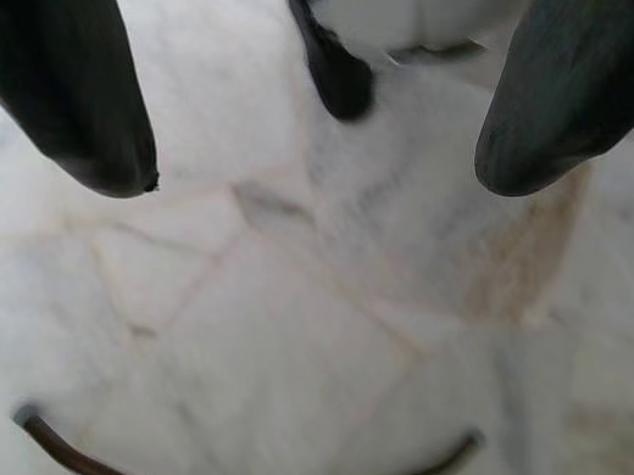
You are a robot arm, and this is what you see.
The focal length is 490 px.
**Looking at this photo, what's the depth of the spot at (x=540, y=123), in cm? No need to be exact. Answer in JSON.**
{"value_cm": 8}

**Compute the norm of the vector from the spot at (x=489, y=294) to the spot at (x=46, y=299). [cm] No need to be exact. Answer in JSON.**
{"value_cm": 60}

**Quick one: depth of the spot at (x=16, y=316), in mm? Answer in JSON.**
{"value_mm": 606}

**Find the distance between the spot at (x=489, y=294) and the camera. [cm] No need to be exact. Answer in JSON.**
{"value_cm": 71}

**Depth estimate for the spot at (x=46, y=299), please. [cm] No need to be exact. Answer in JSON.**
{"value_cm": 61}

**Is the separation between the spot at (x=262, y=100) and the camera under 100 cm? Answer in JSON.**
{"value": true}

